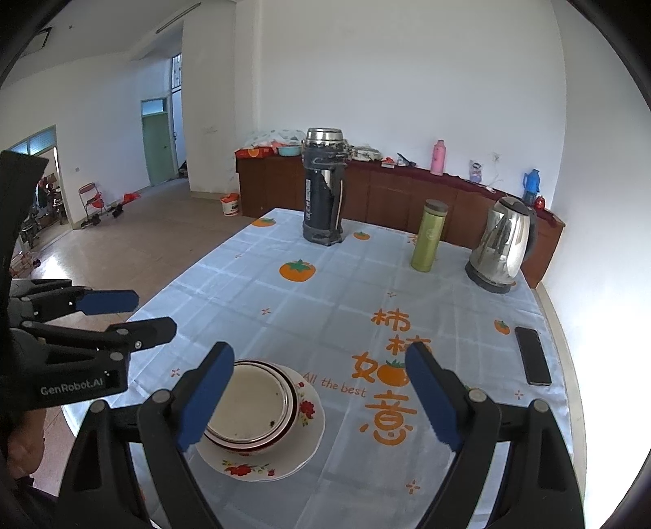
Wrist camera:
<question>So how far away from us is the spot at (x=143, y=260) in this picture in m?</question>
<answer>The spot at (x=143, y=260) appears at a camera distance of 2.18 meters.</answer>
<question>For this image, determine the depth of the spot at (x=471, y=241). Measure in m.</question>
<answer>The estimated depth of the spot at (x=471, y=241) from the camera is 2.04 meters.</answer>
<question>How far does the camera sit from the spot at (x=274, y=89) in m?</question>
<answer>The scene depth at the spot at (x=274, y=89) is 2.38 meters.</answer>
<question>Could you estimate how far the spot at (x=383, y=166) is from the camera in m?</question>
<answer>The spot at (x=383, y=166) is at a depth of 2.10 meters.</answer>
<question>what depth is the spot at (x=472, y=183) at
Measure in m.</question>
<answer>The distance between the lens and the spot at (x=472, y=183) is 2.01 meters.</answer>
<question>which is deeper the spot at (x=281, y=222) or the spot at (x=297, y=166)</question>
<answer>Between the spot at (x=281, y=222) and the spot at (x=297, y=166), the more distant from the lens is the spot at (x=297, y=166).</answer>
